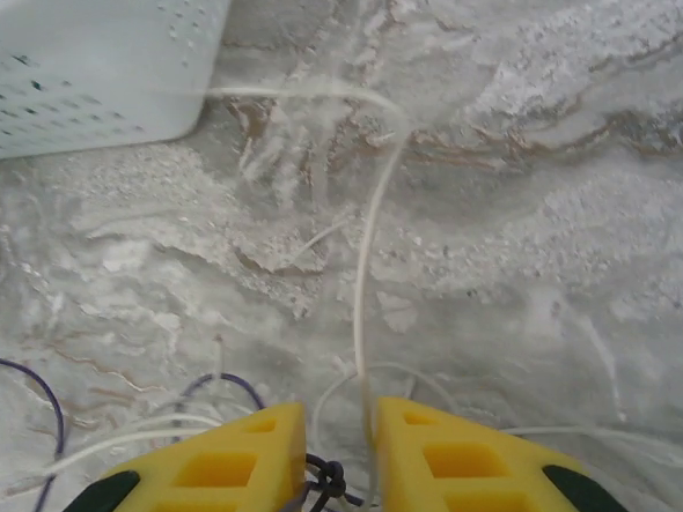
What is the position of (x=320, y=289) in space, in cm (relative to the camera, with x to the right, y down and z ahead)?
(-0.8, 1.2, 16.7)

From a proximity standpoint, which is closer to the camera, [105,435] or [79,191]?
[105,435]

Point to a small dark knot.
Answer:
(327, 477)

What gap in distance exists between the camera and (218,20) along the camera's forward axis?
22.3 cm

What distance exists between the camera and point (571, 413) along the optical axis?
0.131 metres

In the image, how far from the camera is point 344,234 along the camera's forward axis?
0.174 meters

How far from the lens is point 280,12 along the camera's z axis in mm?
240

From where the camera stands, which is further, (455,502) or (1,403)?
(1,403)

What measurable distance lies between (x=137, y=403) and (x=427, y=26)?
8.02 inches

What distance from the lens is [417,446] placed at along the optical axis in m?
0.070

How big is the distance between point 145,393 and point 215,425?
0.109ft

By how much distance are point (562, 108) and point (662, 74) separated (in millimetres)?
37

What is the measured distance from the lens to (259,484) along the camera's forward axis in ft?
0.199

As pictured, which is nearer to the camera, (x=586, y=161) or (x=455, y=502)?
(x=455, y=502)

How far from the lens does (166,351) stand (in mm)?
173

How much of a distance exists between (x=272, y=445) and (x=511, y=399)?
0.091 metres

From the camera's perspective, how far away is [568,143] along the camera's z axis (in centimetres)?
16.6

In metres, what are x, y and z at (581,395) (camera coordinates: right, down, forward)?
(0.070, 0.041, 0.132)
